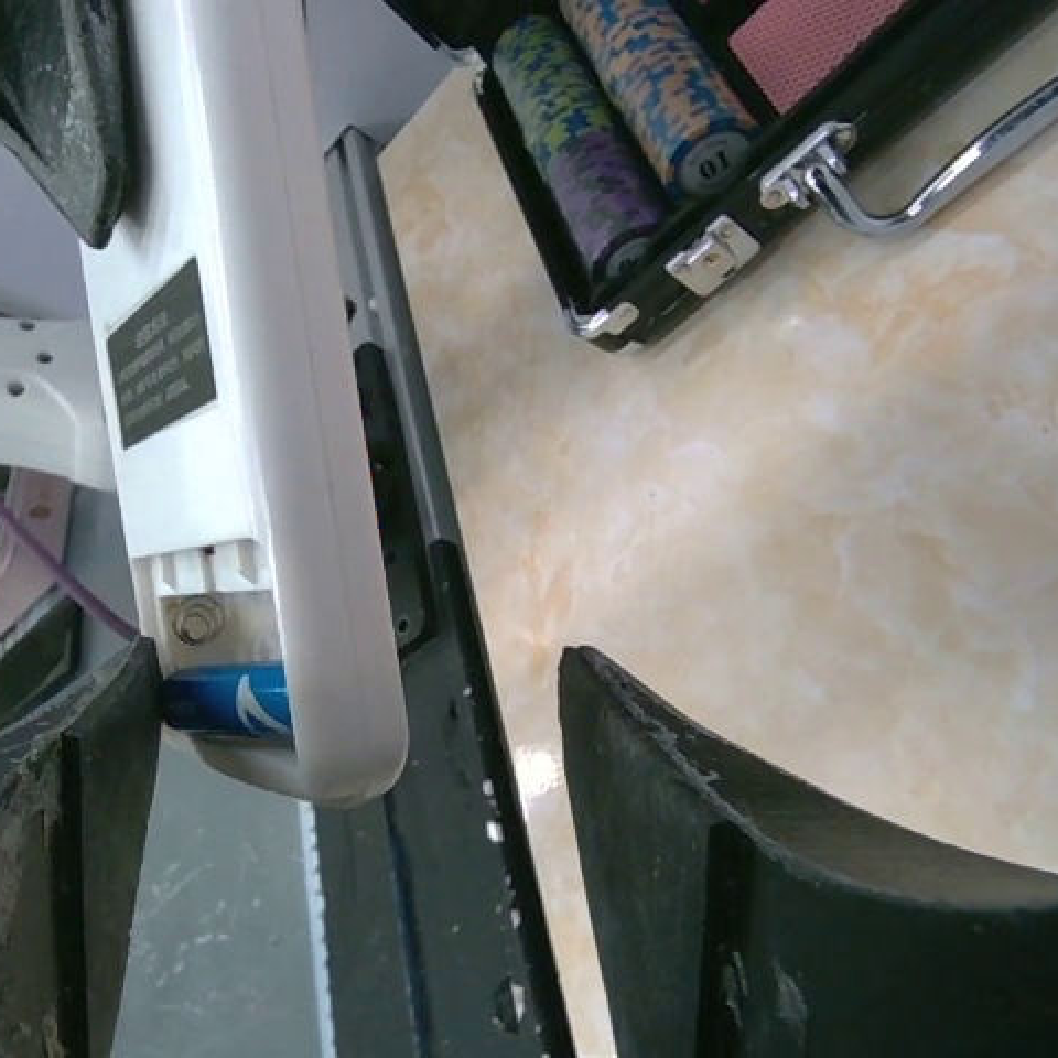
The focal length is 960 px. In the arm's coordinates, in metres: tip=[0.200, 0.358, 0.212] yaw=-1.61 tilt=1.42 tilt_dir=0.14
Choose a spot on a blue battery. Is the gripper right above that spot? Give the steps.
Blue battery: pixel (225, 699)
Where the gripper would land: (367, 666)
Error right in the picture ≈ 0.000 m
Error up in the picture ≈ -0.010 m
Picture right, in the arm's axes = (cos(yaw), sin(yaw)) = (cos(-1.61), sin(-1.61)) = (-0.039, -0.999)
Picture up, in the arm's axes = (-sin(yaw), cos(yaw)) = (0.999, -0.039)
Move = error right × picture right + error up × picture up = 0.000 × (-0.039, -0.999) + (-0.010) × (0.999, -0.039) = (-0.010, 0.000) m
Target = tip + move = (0.200, 0.358) + (-0.010, 0.000) = (0.190, 0.358) m
Length of the move = √((-0.010)² + 0.000²) = 0.010 m
Lined up (within 0.02 m)? 0.010 < 0.02, so yes
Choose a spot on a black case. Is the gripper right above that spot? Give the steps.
Black case: pixel (902, 93)
Where the gripper would land: (367, 666)
Error right in the picture ≈ 0.063 m
Error up in the picture ≈ 0.227 m
Picture right, in the arm's axes = (cos(yaw), sin(yaw)) = (cos(-1.61), sin(-1.61)) = (-0.039, -0.999)
Picture up, in the arm's axes = (-sin(yaw), cos(yaw)) = (0.999, -0.039)
Move = error right × picture right + error up × picture up = 0.063 × (-0.039, -0.999) + 0.227 × (0.999, -0.039) = (0.224, -0.072) m
Target = tip + move = (0.200, 0.358) + (0.224, -0.072) = (0.424, 0.286) m
Length of the move = √(0.224² + (-0.072)²) = 0.235 m
Lined up (within 0.02 m)? 0.235 ≥ 0.02, so no
